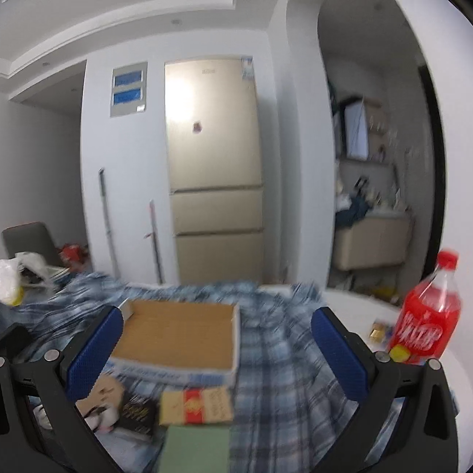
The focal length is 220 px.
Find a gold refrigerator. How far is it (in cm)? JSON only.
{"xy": [211, 96], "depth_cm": 104.7}
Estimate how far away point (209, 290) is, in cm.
55.6
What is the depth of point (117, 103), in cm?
148.0
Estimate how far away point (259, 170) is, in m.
1.161
